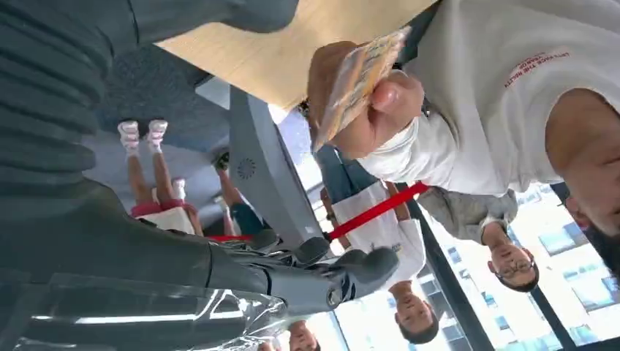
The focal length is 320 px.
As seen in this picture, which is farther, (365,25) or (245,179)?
(245,179)

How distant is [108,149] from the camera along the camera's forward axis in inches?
64.32

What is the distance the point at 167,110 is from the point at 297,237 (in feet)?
3.10

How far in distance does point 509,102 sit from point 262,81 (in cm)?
43.5

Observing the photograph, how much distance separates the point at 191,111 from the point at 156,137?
8.84 inches

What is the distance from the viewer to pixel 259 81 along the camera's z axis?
53.0 centimetres

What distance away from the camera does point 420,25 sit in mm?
627

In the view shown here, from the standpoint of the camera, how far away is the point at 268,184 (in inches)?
50.09

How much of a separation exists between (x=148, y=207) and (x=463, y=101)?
50.73 inches

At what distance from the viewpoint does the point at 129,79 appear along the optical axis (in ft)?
4.28

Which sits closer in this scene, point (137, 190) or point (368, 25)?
point (368, 25)

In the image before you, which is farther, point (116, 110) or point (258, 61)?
point (116, 110)

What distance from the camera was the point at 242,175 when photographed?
1.34 m

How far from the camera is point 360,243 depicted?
5.277 feet

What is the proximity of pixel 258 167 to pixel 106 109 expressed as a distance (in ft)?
2.43

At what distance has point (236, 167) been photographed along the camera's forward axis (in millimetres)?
1363

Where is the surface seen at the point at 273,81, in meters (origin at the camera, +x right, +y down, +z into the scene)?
(-0.065, -0.167, 0.546)

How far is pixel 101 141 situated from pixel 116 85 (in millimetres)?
403

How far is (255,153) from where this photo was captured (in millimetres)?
1327

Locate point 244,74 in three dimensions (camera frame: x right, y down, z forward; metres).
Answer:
(-0.105, -0.163, 0.500)

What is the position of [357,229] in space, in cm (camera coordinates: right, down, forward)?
(23.7, 26.2, 161.6)
